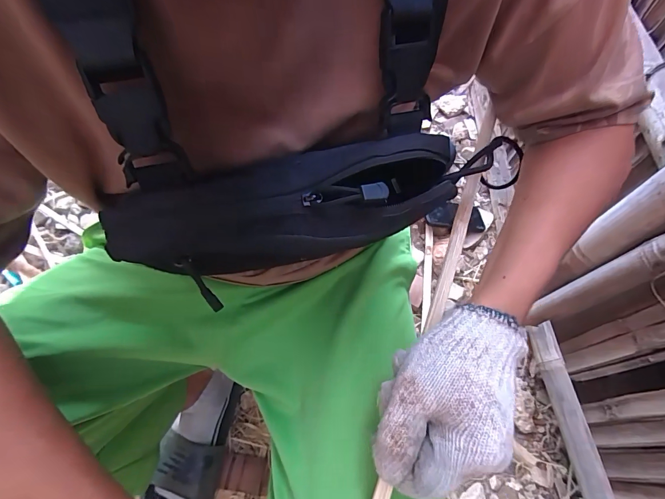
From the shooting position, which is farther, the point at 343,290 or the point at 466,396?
the point at 343,290

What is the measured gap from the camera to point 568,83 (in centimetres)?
28.8

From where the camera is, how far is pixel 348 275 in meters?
0.410

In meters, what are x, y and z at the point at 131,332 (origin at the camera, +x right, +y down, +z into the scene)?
(-0.202, 0.083, 0.351)

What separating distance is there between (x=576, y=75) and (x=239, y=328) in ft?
1.308

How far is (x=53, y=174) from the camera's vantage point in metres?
0.233

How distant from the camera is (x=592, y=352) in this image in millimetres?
620

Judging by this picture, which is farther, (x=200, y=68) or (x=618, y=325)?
(x=618, y=325)

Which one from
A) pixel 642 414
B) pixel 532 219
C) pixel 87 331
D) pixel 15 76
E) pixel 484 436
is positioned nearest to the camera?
pixel 15 76

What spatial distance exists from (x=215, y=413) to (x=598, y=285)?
26.21 inches

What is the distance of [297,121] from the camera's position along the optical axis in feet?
0.812

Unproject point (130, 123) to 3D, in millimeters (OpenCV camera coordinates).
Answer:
(-109, -67, 187)

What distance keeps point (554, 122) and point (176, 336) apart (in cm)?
43.8

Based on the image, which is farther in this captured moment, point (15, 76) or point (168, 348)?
point (168, 348)

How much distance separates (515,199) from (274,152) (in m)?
0.233

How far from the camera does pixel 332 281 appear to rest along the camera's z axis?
41.0 cm

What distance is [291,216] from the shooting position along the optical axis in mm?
225

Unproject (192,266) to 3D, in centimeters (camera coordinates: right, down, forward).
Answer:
(-8.8, 1.1, 21.9)

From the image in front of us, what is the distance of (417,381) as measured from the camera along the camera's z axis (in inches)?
9.39

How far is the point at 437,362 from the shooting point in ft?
0.780

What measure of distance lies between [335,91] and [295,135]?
1.68 inches

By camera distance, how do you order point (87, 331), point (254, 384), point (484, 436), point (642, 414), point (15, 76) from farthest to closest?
point (642, 414), point (254, 384), point (87, 331), point (484, 436), point (15, 76)

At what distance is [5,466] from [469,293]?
807 millimetres
